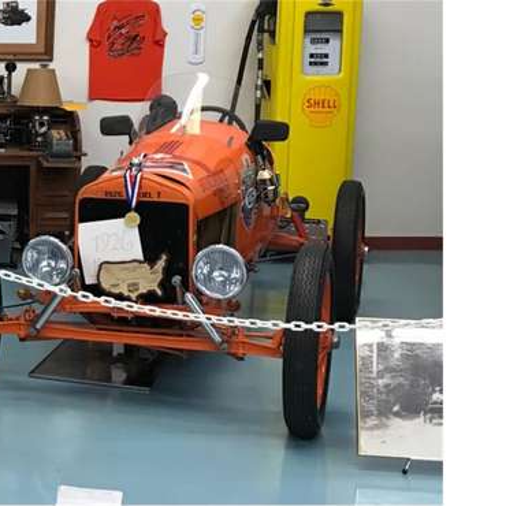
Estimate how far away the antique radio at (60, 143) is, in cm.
690.2
